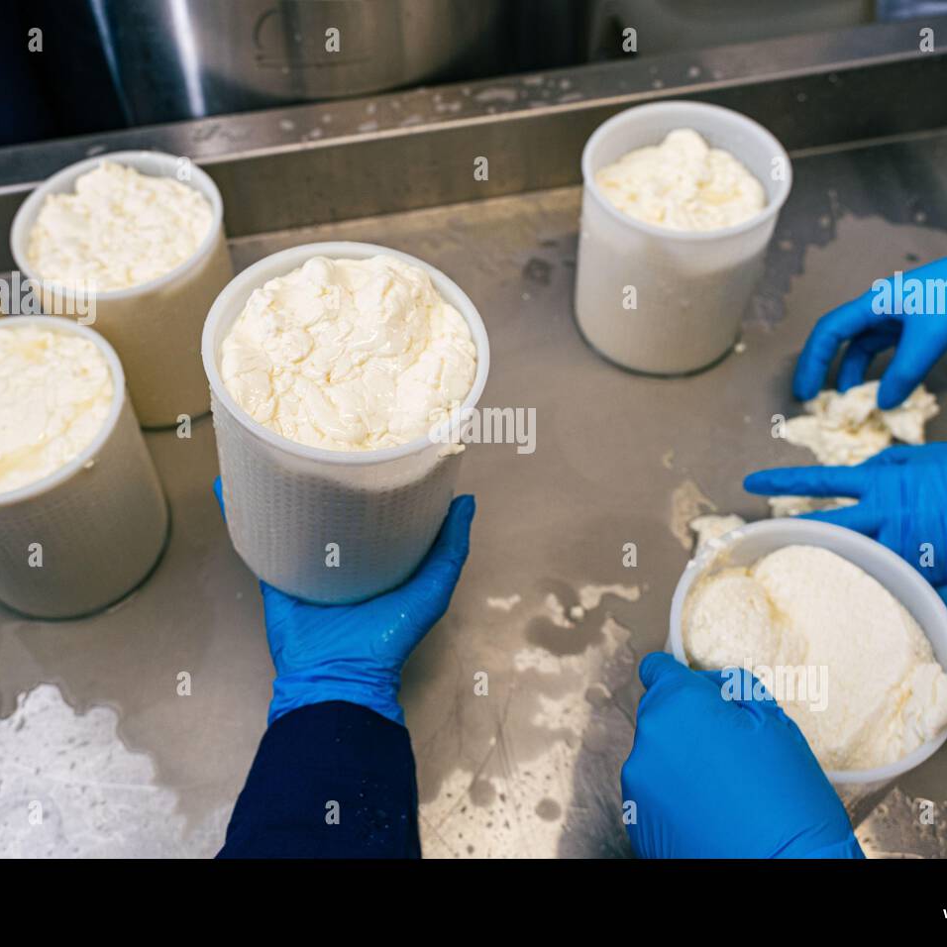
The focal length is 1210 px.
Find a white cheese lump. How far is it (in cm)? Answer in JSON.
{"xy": [828, 638], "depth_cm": 54.2}
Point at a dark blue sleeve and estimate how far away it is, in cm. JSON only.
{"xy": [329, 789], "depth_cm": 50.2}
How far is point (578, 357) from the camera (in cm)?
72.4
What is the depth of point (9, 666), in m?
0.59
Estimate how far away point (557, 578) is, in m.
0.64
